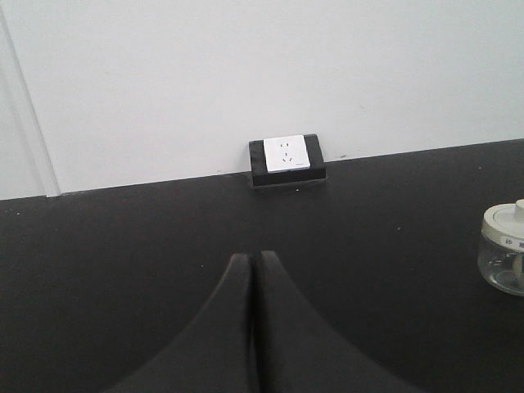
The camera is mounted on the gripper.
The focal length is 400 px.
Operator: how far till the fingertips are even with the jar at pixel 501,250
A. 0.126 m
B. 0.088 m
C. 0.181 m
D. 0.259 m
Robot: D
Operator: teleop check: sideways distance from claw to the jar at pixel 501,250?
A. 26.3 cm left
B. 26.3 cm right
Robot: B
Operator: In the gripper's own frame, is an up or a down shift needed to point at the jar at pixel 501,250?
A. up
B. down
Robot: B
